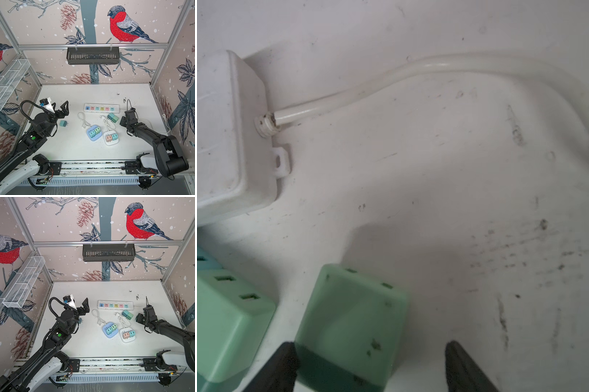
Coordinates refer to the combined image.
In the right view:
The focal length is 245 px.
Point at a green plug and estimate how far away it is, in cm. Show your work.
Location: (350, 313)
Edges: (301, 322), (395, 358)
Apparent size = sqrt((395 - 301)^2 + (358 - 322)^2) = 101 px
Real size ≈ 4.1 cm
Depth = focal length * real size / apparent size = 245 * 4.1 / 101 = 9.9 cm
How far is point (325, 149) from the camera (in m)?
0.141
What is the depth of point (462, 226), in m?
0.118
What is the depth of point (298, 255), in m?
0.135
